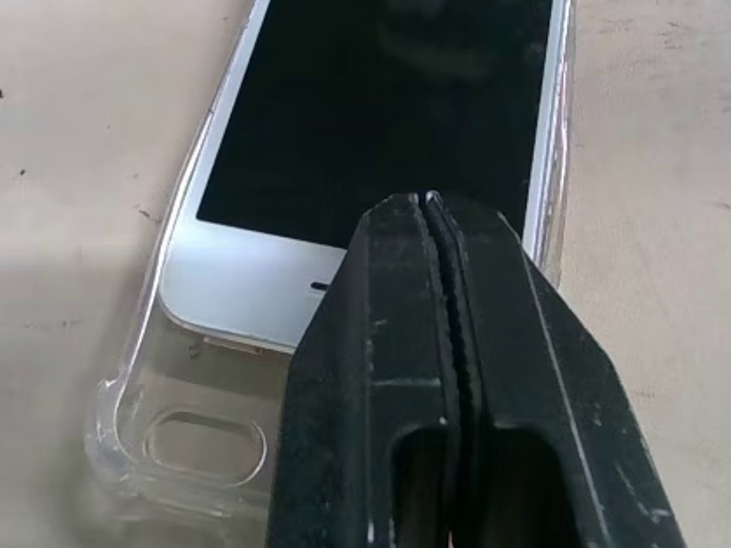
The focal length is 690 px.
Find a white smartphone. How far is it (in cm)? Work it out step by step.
Pixel: (398, 61)
Endpoints: (234, 53), (557, 101)
Apparent span = √((557 − 234)² + (101 − 53)²) = 327 px
Real span ≈ 5.6 cm
Distance from the camera = focal length × real span / apparent span = 690 × 5.6 / 327 = 11.8 cm
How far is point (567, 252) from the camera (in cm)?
10.5
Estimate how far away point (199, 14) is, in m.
0.128
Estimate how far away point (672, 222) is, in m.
0.108
